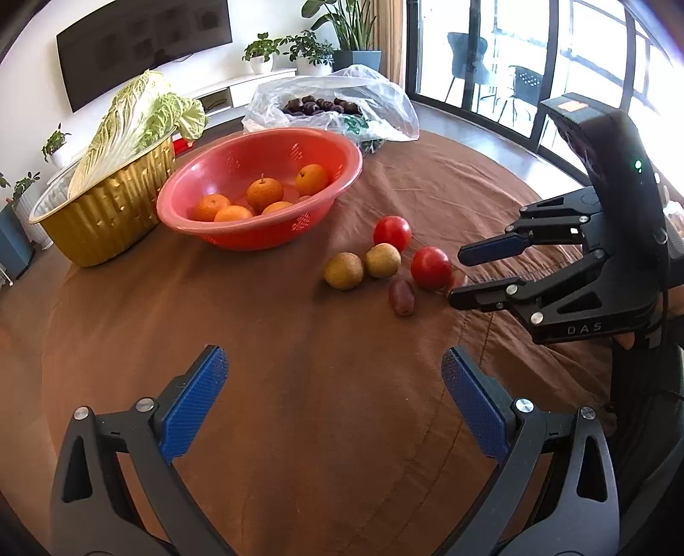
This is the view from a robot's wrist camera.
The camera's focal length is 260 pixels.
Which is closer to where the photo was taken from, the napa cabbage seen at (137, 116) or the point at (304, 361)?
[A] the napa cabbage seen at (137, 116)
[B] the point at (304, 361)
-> [B]
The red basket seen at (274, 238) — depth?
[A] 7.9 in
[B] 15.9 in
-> [A]
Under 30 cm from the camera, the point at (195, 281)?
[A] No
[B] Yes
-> [B]
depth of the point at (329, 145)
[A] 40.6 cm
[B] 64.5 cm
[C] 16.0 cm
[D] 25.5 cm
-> [D]
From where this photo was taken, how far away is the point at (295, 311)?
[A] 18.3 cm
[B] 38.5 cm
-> [A]
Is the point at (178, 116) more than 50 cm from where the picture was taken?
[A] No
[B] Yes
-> [A]
